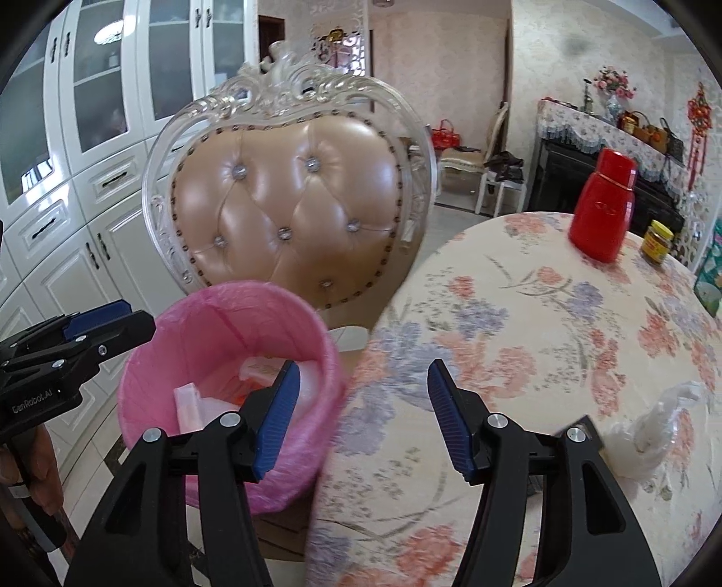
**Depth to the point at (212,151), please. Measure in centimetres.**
37.5cm

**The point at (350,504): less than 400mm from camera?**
yes

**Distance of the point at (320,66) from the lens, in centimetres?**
36.0cm

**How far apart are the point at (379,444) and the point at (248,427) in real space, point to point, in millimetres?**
166mm

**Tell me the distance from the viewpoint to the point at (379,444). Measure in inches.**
8.2in

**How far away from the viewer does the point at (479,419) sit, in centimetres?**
7.6cm

